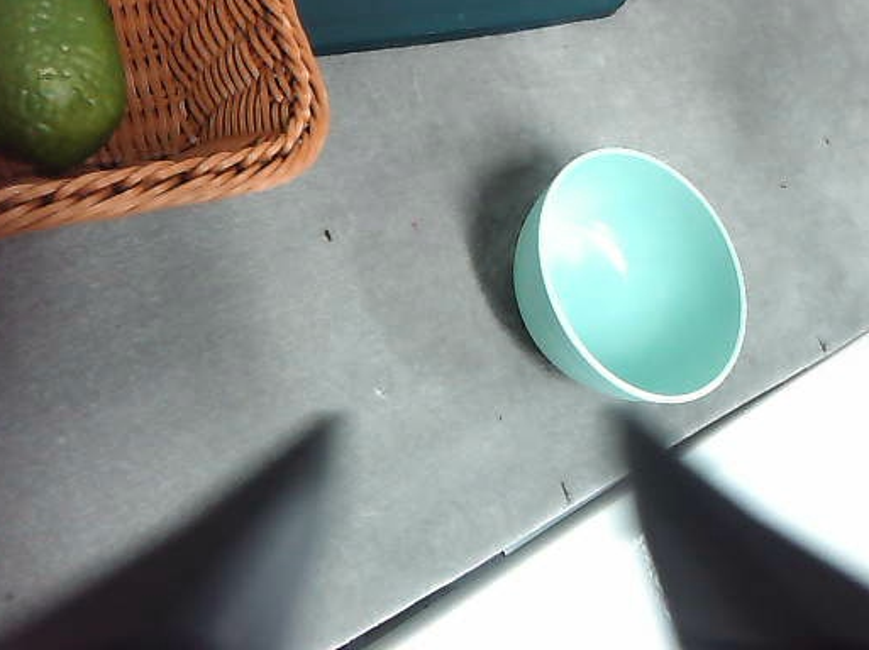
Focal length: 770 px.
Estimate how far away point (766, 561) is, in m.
0.077
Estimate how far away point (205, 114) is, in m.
0.310
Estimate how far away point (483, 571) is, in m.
0.322
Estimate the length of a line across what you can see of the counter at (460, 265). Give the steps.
Physical size ~ 24.0 cm
Endpoints: (335, 57), (597, 490)
Size in pixels = sqrt((597 - 335)**2 + (490 - 57)**2) = 506 px
